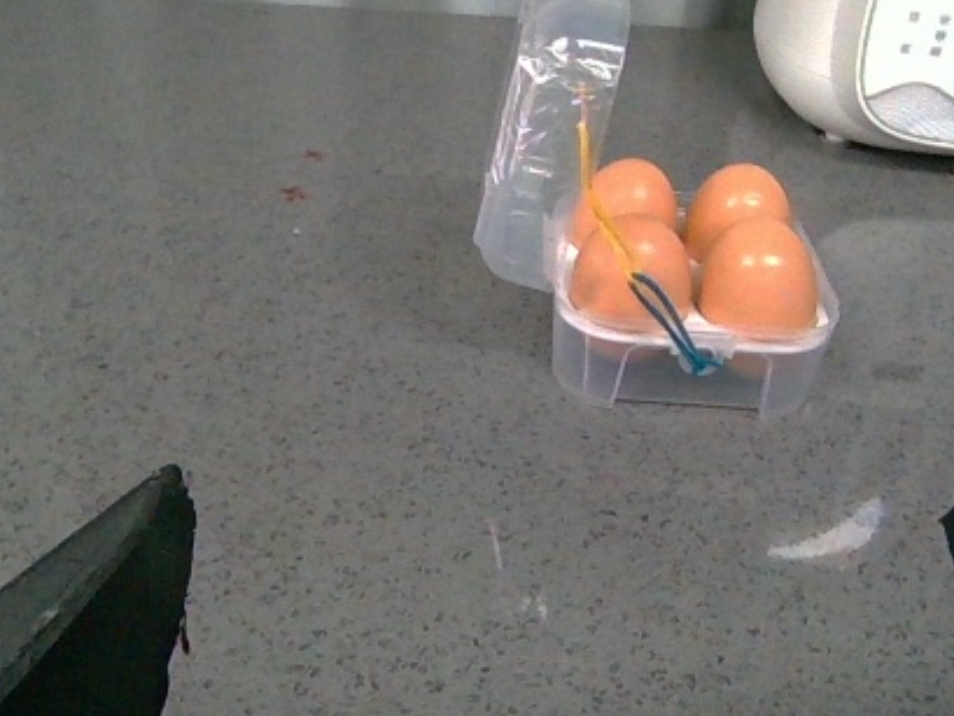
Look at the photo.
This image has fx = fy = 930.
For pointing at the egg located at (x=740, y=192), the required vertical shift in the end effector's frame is down.
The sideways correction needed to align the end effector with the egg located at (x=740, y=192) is 8.7 cm to the right.
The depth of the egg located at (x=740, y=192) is 35.2 cm.
